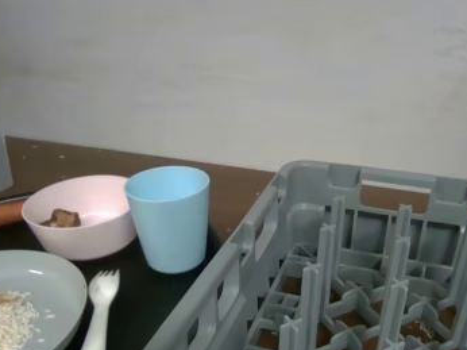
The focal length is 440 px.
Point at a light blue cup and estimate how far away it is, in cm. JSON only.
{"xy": [159, 222], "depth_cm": 38.0}
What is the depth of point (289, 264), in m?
0.420
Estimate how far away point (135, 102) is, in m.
0.691
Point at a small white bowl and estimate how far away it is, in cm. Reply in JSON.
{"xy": [91, 195], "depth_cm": 49.6}
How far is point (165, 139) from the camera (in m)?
0.705
